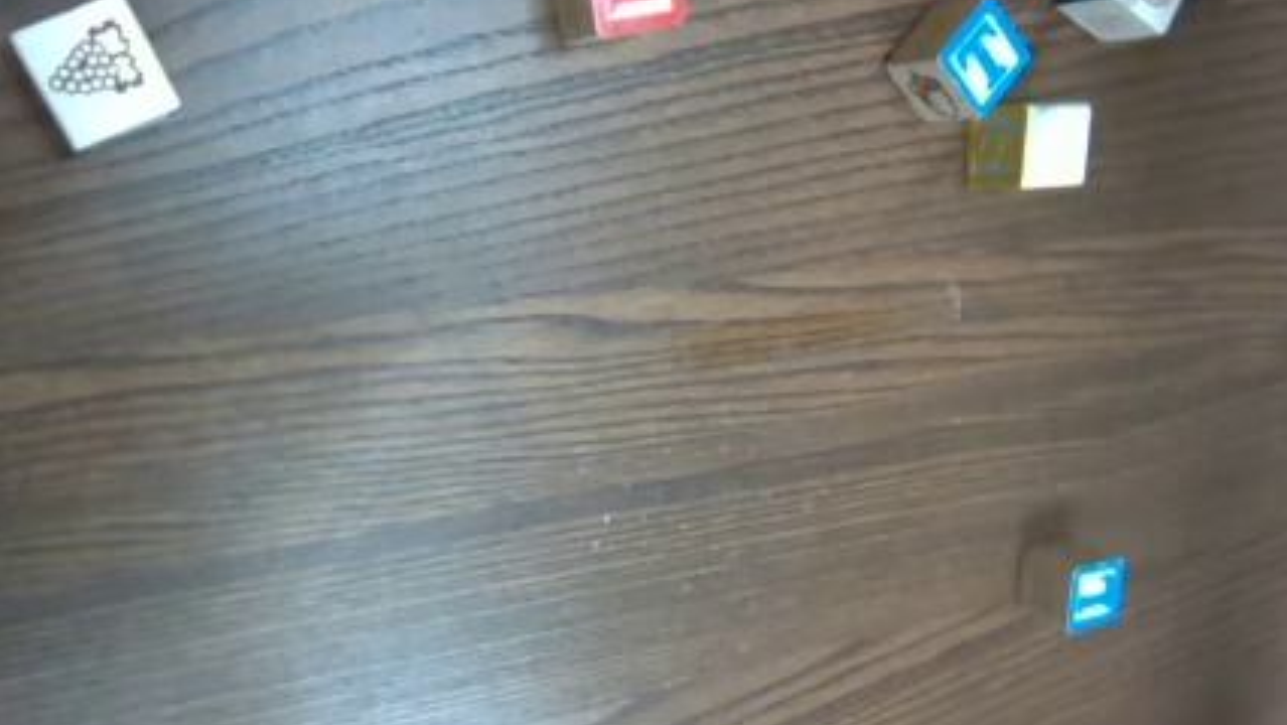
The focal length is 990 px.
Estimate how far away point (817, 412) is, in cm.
39.3
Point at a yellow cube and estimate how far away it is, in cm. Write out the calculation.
Position in the image: (1034, 134)
Endpoints: (971, 146), (1089, 146)
Apparent size = 1089 − 971 = 118 px
True size ≈ 4.3 cm
Distance from the camera = focal length × true size ÷ apparent size = 990 × 4.3 ÷ 118 = 36.1 cm
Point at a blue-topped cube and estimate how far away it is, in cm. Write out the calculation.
Position in the image: (959, 58)
Endpoints: (919, 25), (1001, 97)
Apparent size = √((1001 − 919)² + (97 − 25)²) = 109 px
True size ≈ 3.9 cm
Distance from the camera = focal length × true size ÷ apparent size = 990 × 3.9 ÷ 109 = 35.4 cm
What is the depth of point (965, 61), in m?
0.34
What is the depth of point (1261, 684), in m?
0.55
